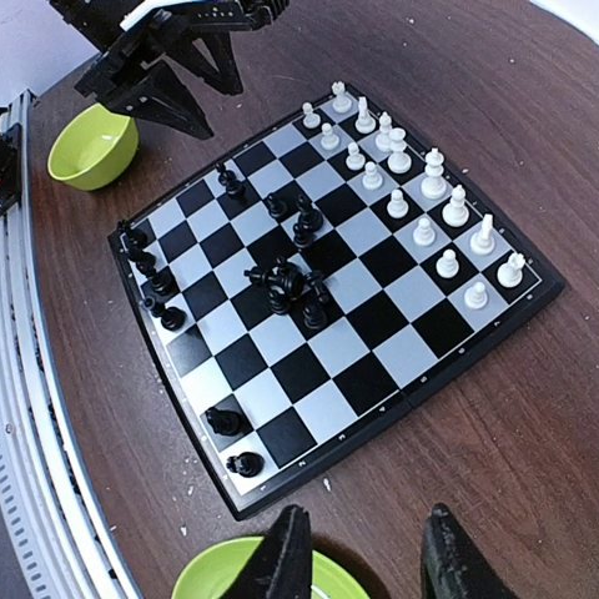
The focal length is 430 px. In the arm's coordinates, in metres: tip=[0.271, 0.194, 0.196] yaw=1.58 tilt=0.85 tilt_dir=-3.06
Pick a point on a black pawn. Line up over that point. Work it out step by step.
Black pawn: pixel (247, 464)
Going straight down, the gripper lands at: (389, 494)
Error right in the picture ~ -0.088 m
Error up in the picture ~ 0.019 m
Picture right, in the arm's axes = (cos(yaw), sin(yaw)) = (cos(1.58), sin(1.58)) = (-0.009, 1.000)
Picture up, in the arm's axes = (-sin(yaw), cos(yaw)) = (-1.000, -0.009)
Move = error right * picture right + error up * picture up = -0.088 * (-0.009, 1.000) + 0.019 * (-1.000, -0.009) = (-0.018, -0.088) m
Goal = tip + move = (0.271, 0.194) + (-0.018, -0.088) = (0.253, 0.106) m
Distance to move = sqrt((-0.018)**2 + (-0.088)**2) = 0.090 m
Lined up already (within 0.02 m)? 0.090 >= 0.02, so no
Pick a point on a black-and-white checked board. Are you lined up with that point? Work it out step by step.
Black-and-white checked board: pixel (317, 393)
Going straight down, the gripper lands at: (389, 494)
Error right in the picture ~ -0.045 m
Error up in the picture ~ 0.067 m
Picture right, in the arm's axes = (cos(yaw), sin(yaw)) = (cos(1.58), sin(1.58)) = (-0.009, 1.000)
Picture up, in the arm's axes = (-sin(yaw), cos(yaw)) = (-1.000, -0.009)
Move = error right * picture right + error up * picture up = -0.045 * (-0.009, 1.000) + 0.067 * (-1.000, -0.009) = (-0.067, -0.046) m
Goal = tip + move = (0.271, 0.194) + (-0.067, -0.046) = (0.204, 0.148) m
Distance to move = sqrt((-0.067)**2 + (-0.046)**2) = 0.081 m
Lined up (within 0.02 m)? 0.081 >= 0.02, so no
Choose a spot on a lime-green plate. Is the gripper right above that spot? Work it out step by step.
Lime-green plate: pixel (217, 567)
Going straight down, the gripper lands at: (389, 494)
Error right in the picture ~ -0.119 m
Error up in the picture ~ -0.057 m
Picture right, in the arm's axes = (cos(yaw), sin(yaw)) = (cos(1.58), sin(1.58)) = (-0.009, 1.000)
Picture up, in the arm's axes = (-sin(yaw), cos(yaw)) = (-1.000, -0.009)
Move = error right * picture right + error up * picture up = -0.119 * (-0.009, 1.000) + (-0.057) * (-1.000, -0.009) = (0.058, -0.118) m
Goal = tip + move = (0.271, 0.194) + (0.058, -0.118) = (0.329, 0.076) m
Distance to move = sqrt(0.058**2 + (-0.118)**2) = 0.131 m
Lined up (within 0.02 m)? 0.131 >= 0.02, so no
